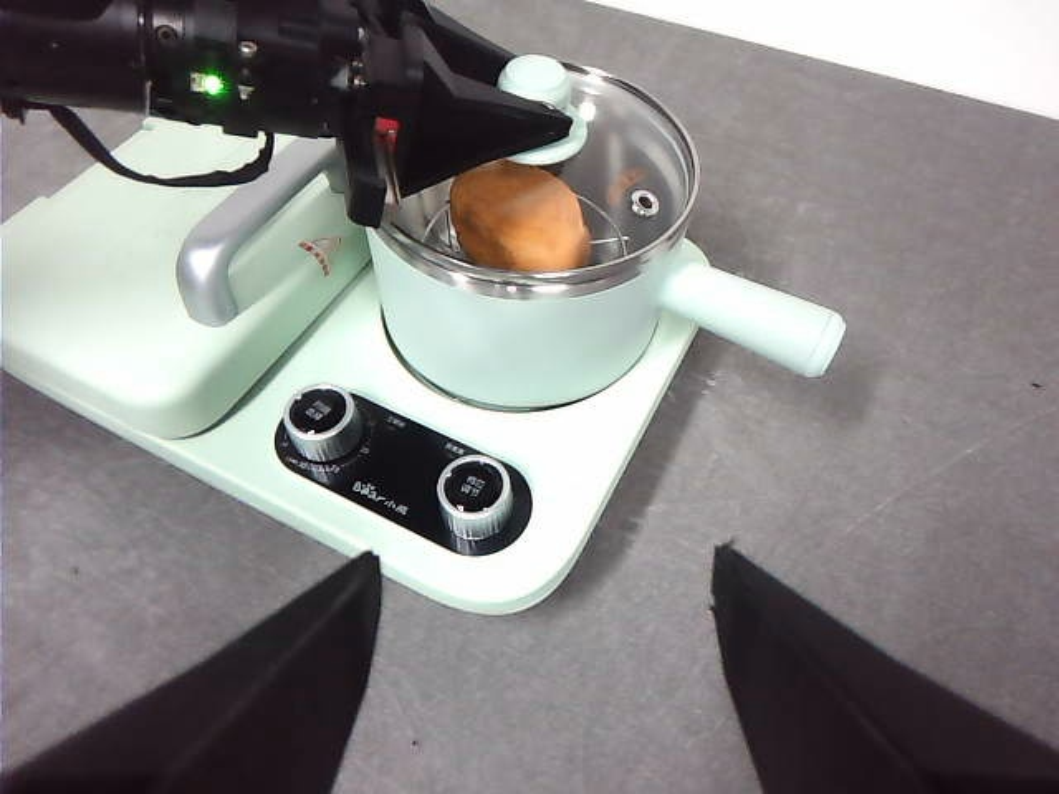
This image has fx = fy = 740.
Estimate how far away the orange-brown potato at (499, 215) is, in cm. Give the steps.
Real size ≈ 6.1 cm
Edge pixels: (452, 215), (581, 215)
Apparent size = 581 − 452 = 129 px
Distance from the camera = focal length × real size ÷ apparent size = 740 × 6.1 ÷ 129 = 35.0 cm
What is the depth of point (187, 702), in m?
0.08
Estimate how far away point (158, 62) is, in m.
0.25
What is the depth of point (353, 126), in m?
0.27
